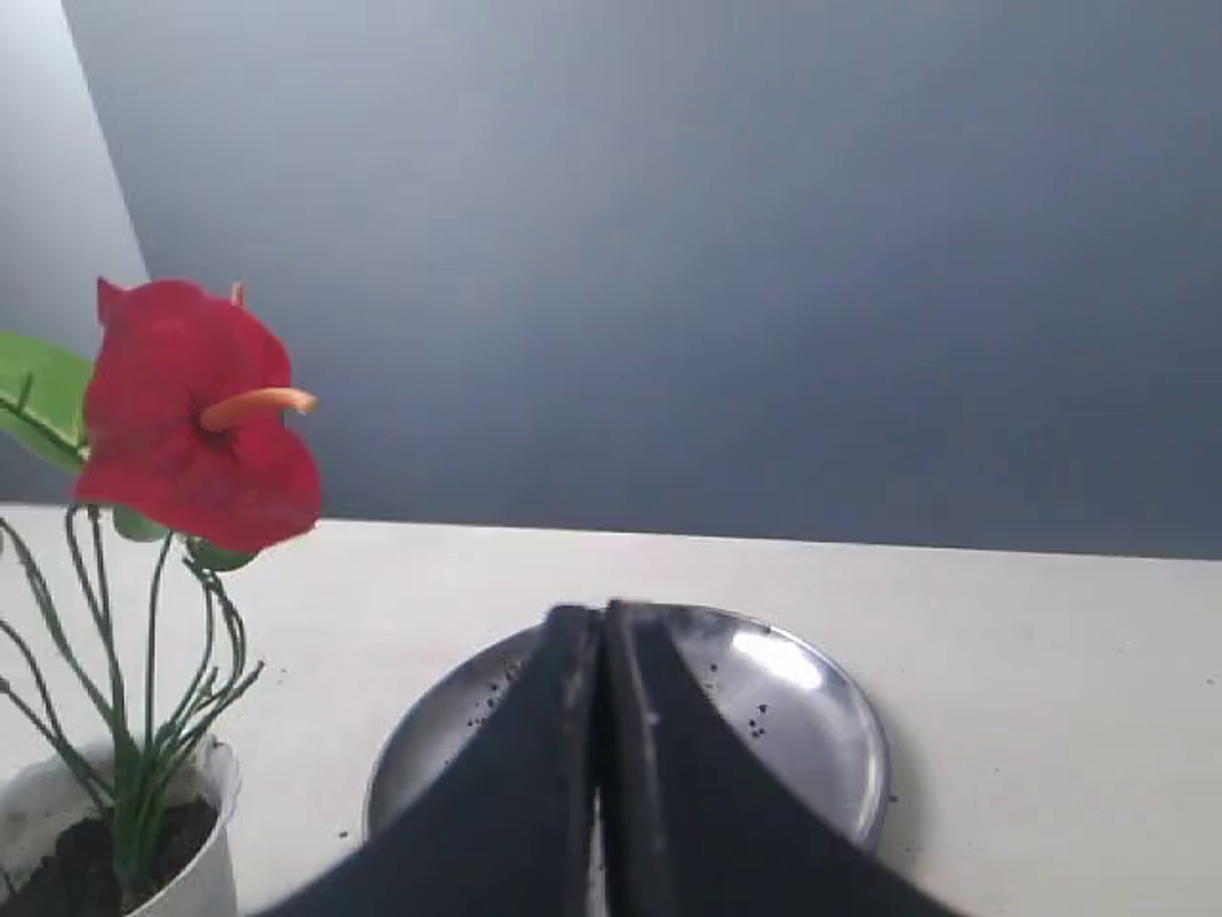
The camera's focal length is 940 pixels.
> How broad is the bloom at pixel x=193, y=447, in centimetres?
5.9 centimetres.
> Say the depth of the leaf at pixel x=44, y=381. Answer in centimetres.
34.3 centimetres.
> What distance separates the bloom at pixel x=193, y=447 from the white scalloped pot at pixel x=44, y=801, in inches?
9.7 inches.
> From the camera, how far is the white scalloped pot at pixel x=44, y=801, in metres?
0.414 metres.
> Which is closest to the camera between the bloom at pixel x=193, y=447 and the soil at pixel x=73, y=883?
The bloom.
